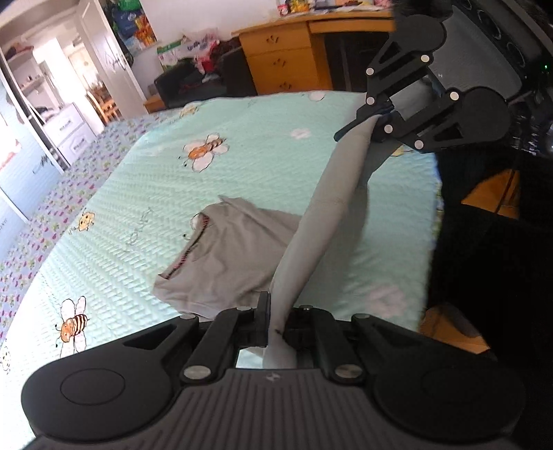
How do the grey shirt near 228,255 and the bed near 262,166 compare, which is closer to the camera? the grey shirt
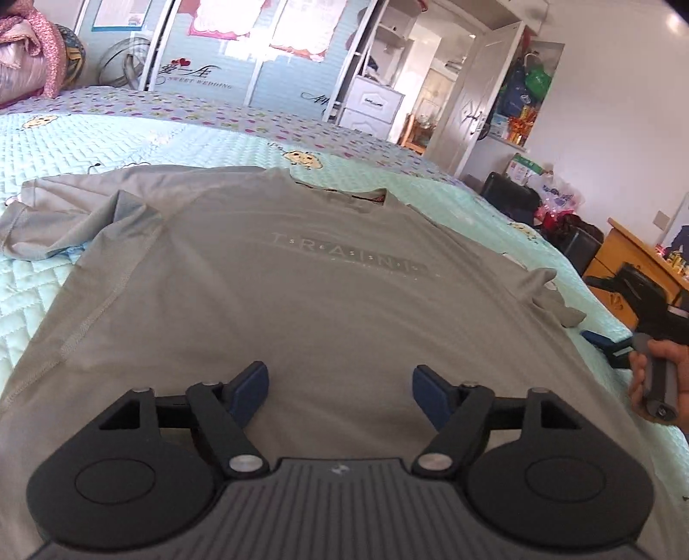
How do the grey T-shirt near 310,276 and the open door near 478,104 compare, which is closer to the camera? the grey T-shirt
